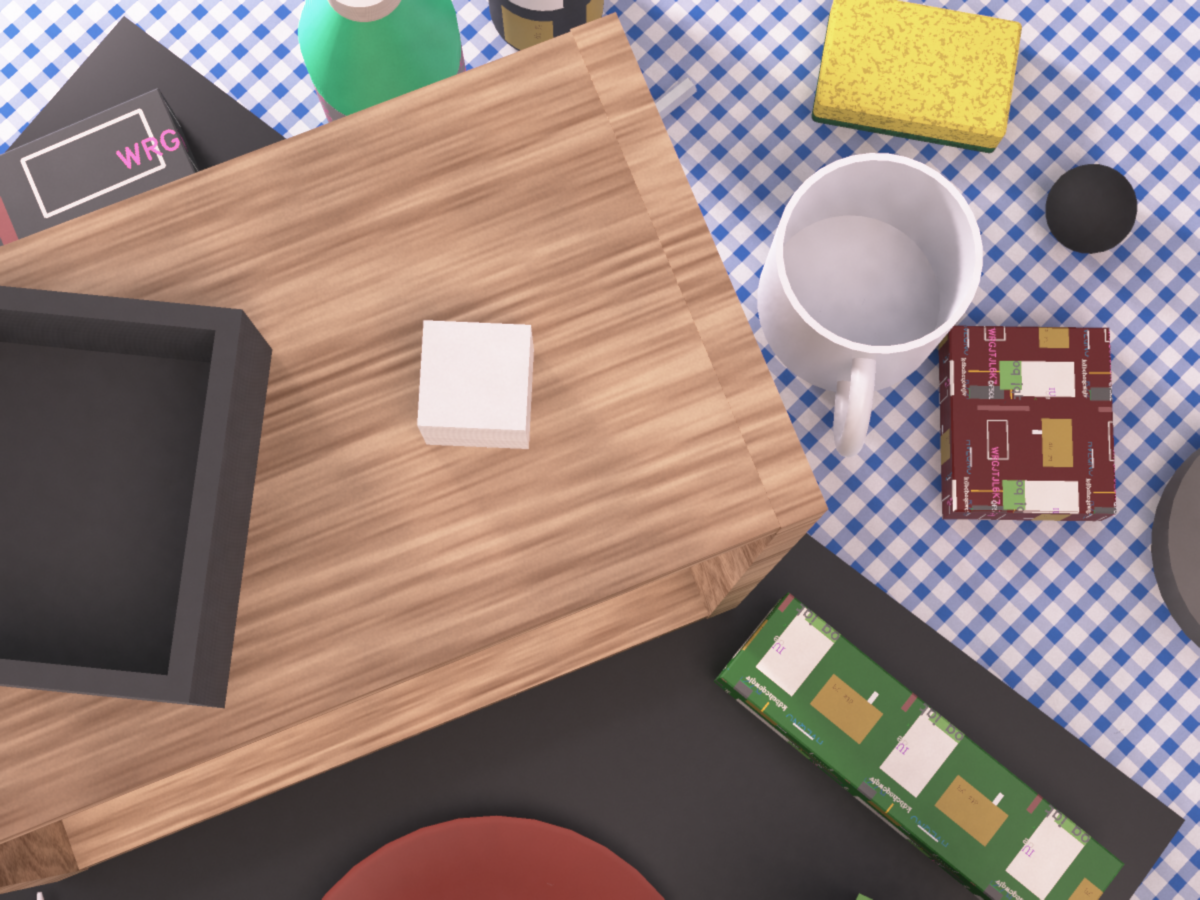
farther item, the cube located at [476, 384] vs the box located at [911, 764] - the box
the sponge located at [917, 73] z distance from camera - 813 mm
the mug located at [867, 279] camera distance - 818 mm
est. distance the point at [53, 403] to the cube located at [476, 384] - 119 mm
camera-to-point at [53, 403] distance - 493 mm
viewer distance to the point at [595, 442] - 495 mm
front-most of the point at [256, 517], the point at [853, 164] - the point at [256, 517]
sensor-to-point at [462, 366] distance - 470 mm
